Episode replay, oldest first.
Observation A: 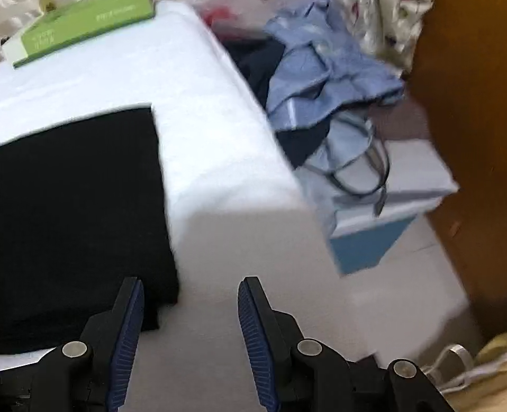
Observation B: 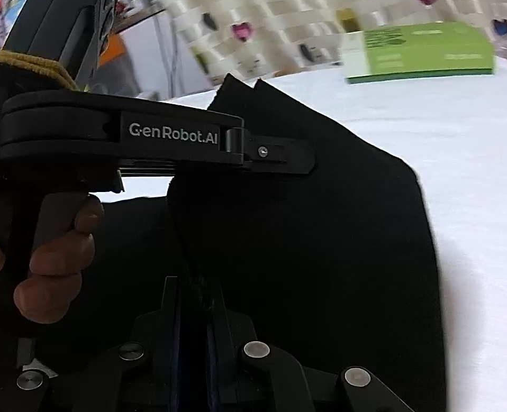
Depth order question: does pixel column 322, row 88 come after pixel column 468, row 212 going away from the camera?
Yes.
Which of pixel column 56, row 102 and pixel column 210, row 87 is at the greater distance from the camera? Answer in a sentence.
The more distant is pixel column 210, row 87.
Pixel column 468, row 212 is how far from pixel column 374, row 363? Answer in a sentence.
They're about 16.0 centimeters apart.
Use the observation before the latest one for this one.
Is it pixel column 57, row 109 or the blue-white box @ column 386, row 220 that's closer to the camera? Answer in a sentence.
I'd say pixel column 57, row 109.
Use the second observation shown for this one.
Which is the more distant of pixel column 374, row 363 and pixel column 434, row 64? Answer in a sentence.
Pixel column 434, row 64 is the farther one.
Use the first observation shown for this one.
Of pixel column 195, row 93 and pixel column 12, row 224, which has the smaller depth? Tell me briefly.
Should be pixel column 12, row 224.
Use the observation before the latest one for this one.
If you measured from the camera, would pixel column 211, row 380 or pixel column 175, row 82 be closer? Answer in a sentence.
Pixel column 211, row 380 sits closer.
